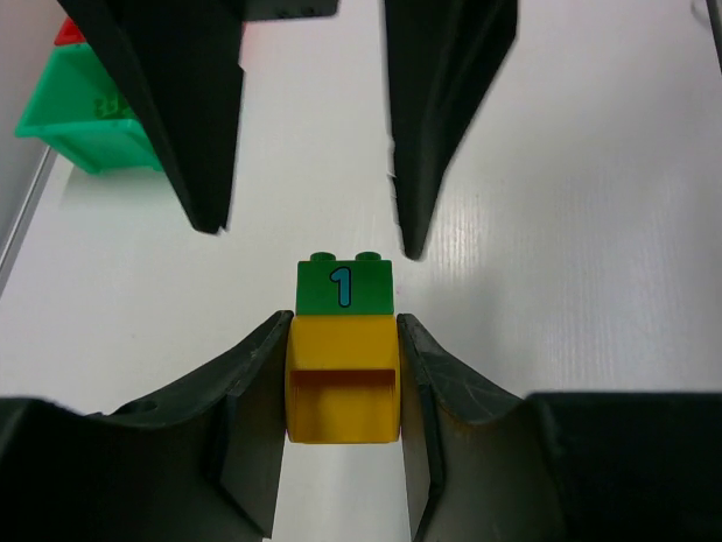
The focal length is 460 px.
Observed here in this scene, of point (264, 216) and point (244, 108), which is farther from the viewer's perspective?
point (244, 108)

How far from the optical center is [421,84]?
10.4 centimetres

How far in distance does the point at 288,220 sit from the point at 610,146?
11.31 inches

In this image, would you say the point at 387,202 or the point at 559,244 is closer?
the point at 559,244

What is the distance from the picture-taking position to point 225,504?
0.08 metres

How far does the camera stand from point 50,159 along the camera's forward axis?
57.8cm

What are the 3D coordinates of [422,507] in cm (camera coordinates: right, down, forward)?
(1.2, 4.5, 8.6)

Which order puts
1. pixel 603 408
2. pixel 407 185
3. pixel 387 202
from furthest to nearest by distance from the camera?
pixel 387 202
pixel 407 185
pixel 603 408

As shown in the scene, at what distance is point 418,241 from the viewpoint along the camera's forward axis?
13.2 cm

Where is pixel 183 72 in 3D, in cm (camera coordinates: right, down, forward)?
(-5.3, -6.0, 13.6)

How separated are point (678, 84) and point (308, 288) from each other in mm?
406

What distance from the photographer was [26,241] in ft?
1.66

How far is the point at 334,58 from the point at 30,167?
417mm

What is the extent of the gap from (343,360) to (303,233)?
0.30 meters

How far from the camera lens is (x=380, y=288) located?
146mm

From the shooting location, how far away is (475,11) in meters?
0.12

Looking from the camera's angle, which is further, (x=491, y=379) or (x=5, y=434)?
(x=491, y=379)

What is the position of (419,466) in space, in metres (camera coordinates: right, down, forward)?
(0.012, 0.039, 0.091)

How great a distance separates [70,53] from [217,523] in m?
0.58

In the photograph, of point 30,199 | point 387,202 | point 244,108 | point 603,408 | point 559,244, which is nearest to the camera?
point 603,408

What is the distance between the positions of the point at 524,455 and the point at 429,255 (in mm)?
345

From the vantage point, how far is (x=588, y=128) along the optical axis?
1.276 ft

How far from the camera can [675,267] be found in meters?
0.33
